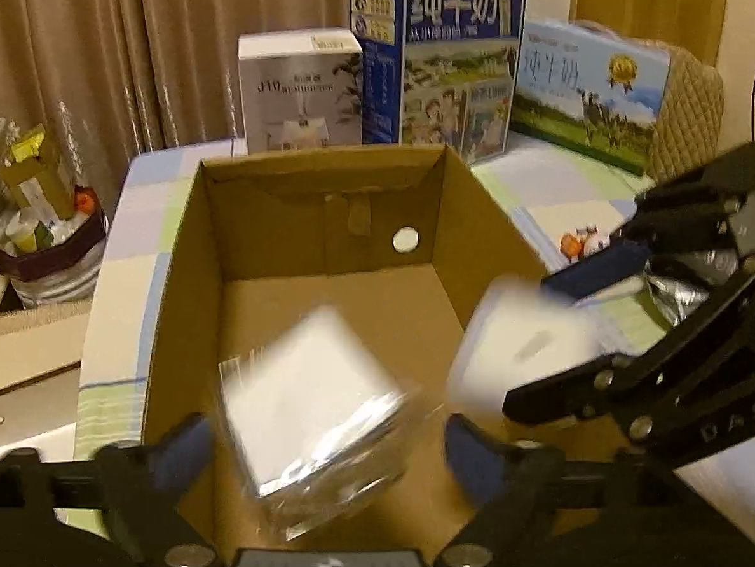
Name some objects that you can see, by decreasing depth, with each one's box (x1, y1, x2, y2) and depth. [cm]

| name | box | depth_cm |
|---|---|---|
| beige quilted chair | [639, 41, 724, 184] | 78.3 |
| blue milk carton box | [512, 20, 670, 175] | 61.3 |
| small orange figurine | [559, 233, 584, 262] | 46.4 |
| brown cardboard box | [144, 146, 623, 560] | 44.3 |

